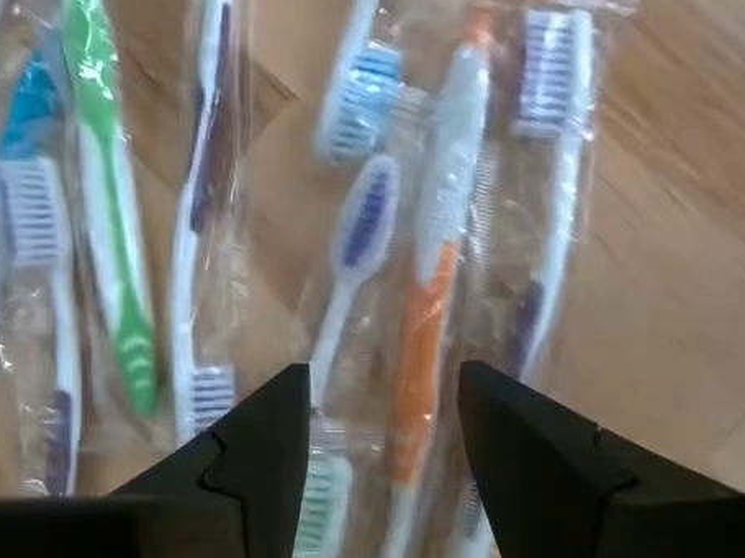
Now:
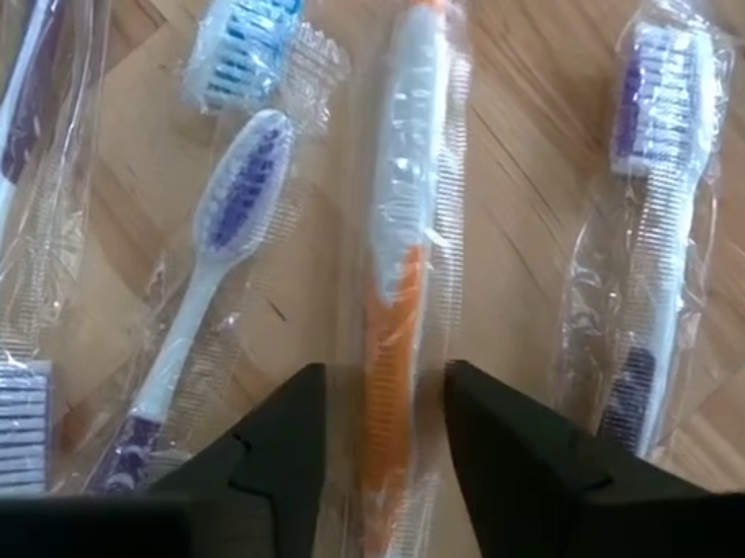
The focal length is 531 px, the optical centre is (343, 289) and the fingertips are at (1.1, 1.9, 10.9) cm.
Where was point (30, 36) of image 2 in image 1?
[202, 126]
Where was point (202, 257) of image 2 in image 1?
[339, 277]
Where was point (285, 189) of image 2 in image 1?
[397, 216]
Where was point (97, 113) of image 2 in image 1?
[250, 174]
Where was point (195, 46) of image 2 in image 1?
[322, 114]
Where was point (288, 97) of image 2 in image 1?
[392, 144]
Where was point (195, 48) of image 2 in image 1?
[322, 115]
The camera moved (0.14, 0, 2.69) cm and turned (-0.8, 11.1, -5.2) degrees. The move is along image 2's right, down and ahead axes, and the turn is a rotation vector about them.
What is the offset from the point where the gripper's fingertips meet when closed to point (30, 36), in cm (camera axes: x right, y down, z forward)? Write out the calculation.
Match in image 1: (202, 126)
Lens distortion: small
Without the rotation = (202, 126) rotated by (0.8, -11.1, 5.2) degrees = (101, 88)
Shift in x = 101 - 30 = 71 px
Pixels from centre = 101 - 343 = -242 px
Depth = (focal length × move right - pixels from centre × move ahead) / shift = (531 × 0.14 - (-242) × 2.69) / 71 = (74.34 - (-650.98)) / 71 = 725.32 / 71 = 10.2 cm
Right of the camera = (x - centre x) × depth / focal length = (30 - 343) × 10.2 / 531 = -6.0 cm
Down from the camera = (y - centre y) × depth / focal length = (36 - 289) × 10.2 / 531 = -4.9 cm
Offset = (right, down, depth) - fingertips = (-6.0, -4.9, 10.2) - (1.1, 1.9, 10.9) = (-7.1, -6.8, -0.7) cm
If I closed now, would that point be between the fingertips? no
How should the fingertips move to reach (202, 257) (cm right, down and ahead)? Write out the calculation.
Match in image 1: (339, 277)
Lens distortion: small
Without the rotation = (339, 277) rotated by (0.8, -11.1, 5.2) degrees = (236, 264)
Shift in x = 236 - 202 = 34 px
Pixels from centre = 236 - 343 = -107 px
Depth = (focal length × move right - pixels from centre × move ahead) / shift = (531 × 0.14 - (-107) × 2.69) / 34 = (74.34 - (-287.83)) / 34 = 362.17 / 34 = 10.7 cm
Right of the camera = (x - centre x) × depth / focal length = (202 - 343) × 10.7 / 531 = -2.8 cm
Down from the camera = (y - centre y) × depth / focal length = (257 - 289) × 10.7 / 531 = -0.6 cm
Offset = (right, down, depth) - fingertips = (-2.8, -0.6, 10.7) - (1.1, 1.9, 10.9) = (-3.9, -2.5, -0.2) cm
If I closed now, would that point be between the fingertips? no
